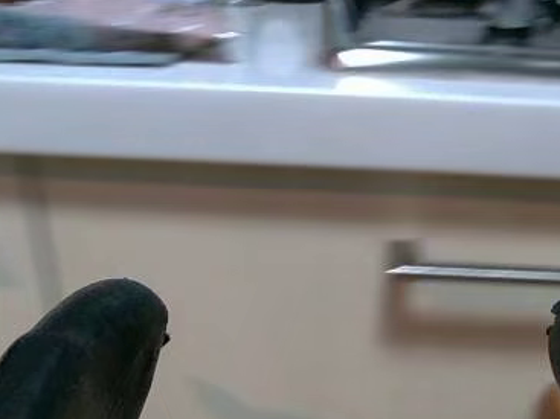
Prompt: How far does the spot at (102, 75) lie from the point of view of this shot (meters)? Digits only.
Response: 0.301

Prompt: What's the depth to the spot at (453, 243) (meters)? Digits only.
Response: 0.310

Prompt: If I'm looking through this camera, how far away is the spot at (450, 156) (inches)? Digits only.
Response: 11.2

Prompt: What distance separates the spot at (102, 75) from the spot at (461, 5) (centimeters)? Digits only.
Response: 31.5

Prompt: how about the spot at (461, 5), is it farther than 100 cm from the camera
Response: no

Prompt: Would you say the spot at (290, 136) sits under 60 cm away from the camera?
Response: yes

